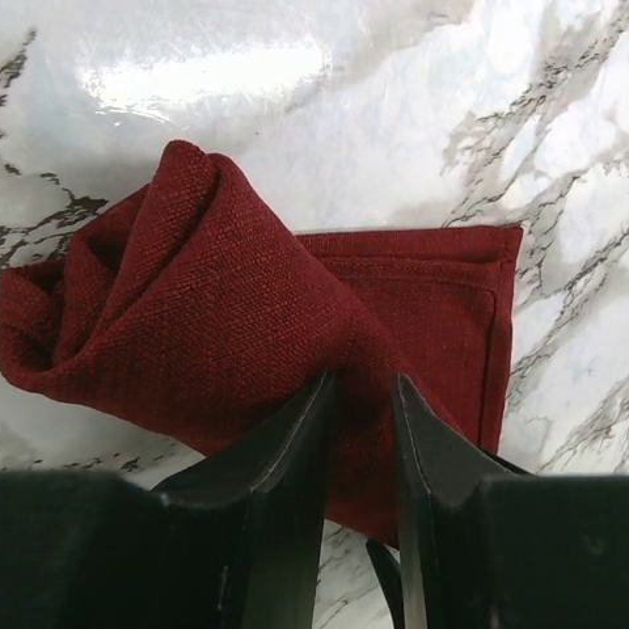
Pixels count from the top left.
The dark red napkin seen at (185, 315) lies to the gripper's left.
